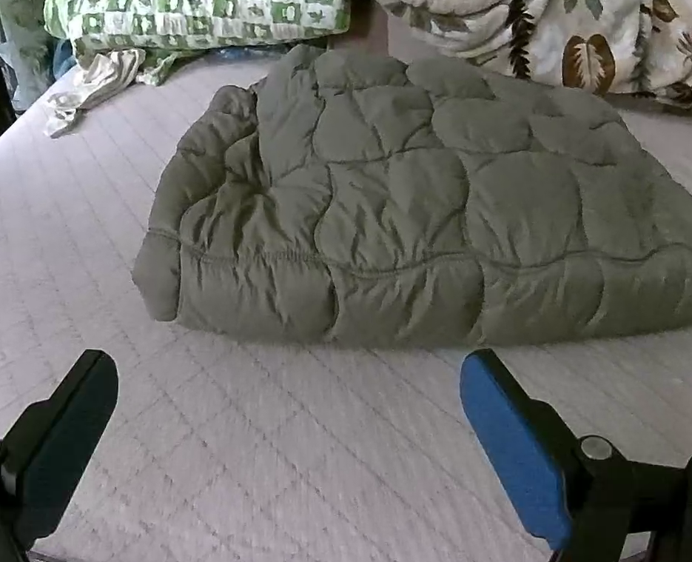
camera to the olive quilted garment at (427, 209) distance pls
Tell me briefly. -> The olive quilted garment at (427, 209) sits about 0.286 meters away.
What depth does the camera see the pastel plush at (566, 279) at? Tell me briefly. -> The camera can't see the pastel plush from here.
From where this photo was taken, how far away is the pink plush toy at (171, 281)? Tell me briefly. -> This image doesn't seem to have a pink plush toy in it.
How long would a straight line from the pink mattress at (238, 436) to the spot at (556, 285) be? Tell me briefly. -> Approximately 0.233 meters.
